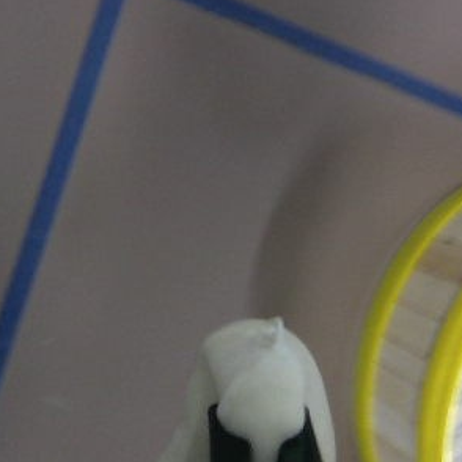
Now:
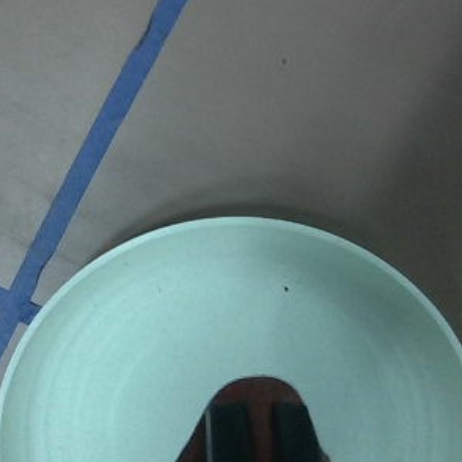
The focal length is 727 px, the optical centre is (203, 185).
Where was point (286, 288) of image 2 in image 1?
out of view
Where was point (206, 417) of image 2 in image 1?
on the gripper
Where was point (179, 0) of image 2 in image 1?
out of view
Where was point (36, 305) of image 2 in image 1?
out of view
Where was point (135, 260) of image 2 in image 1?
out of view
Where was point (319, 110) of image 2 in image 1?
out of view
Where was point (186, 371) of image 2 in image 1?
out of view
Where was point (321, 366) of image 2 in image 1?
out of view
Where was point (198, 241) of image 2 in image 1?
out of view
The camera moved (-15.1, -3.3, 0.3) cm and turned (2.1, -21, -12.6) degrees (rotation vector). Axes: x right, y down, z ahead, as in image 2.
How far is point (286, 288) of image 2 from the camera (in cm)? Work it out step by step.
In image 1: out of view, so can't triangulate
Depth ≈ 30.7 cm
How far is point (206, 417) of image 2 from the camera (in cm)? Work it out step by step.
In image 1: it moves with the camera, so can't triangulate
Depth ≈ 15.4 cm
